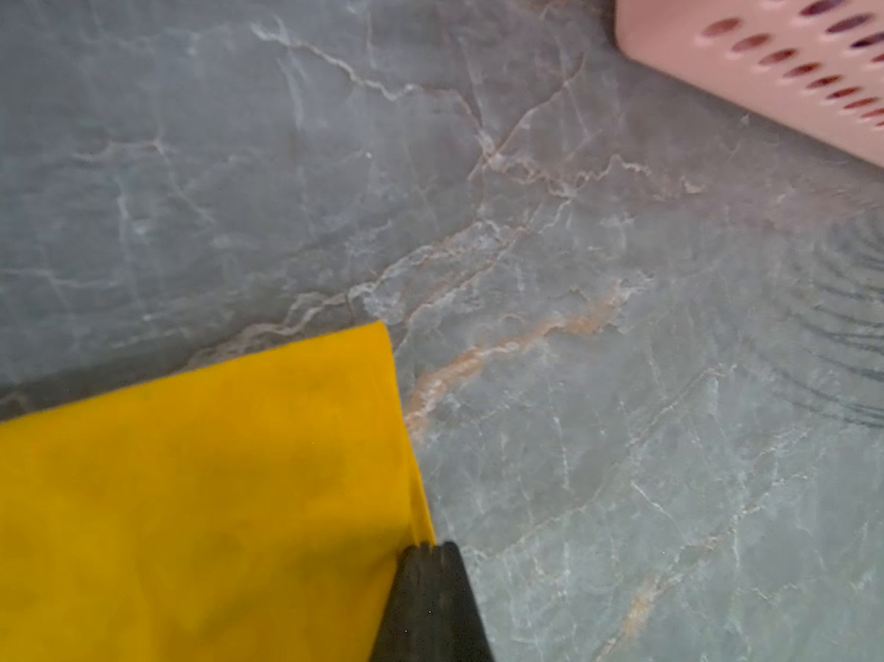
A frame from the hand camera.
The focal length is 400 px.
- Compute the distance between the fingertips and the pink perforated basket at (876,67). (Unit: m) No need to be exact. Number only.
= 0.19
